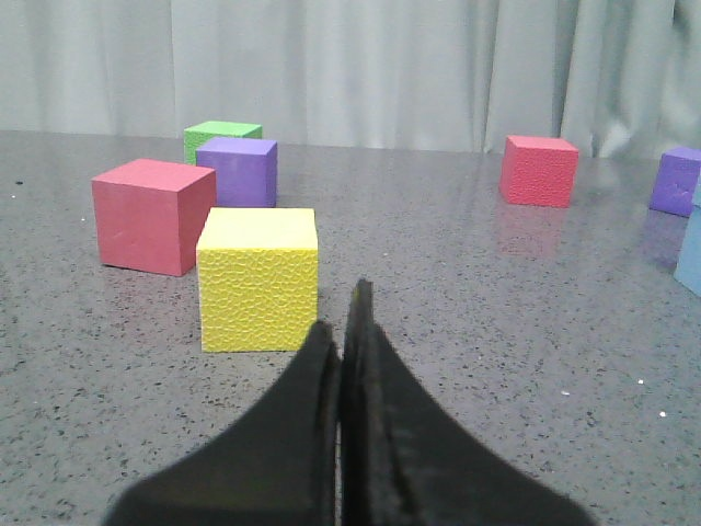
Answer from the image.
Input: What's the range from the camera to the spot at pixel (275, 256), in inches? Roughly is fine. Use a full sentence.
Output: The depth at the spot at pixel (275, 256) is 10 in.
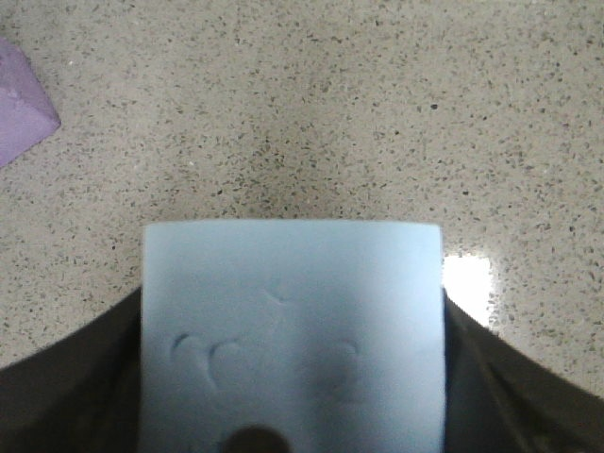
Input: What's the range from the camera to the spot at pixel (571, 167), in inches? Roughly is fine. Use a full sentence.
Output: The depth at the spot at pixel (571, 167) is 9 in.
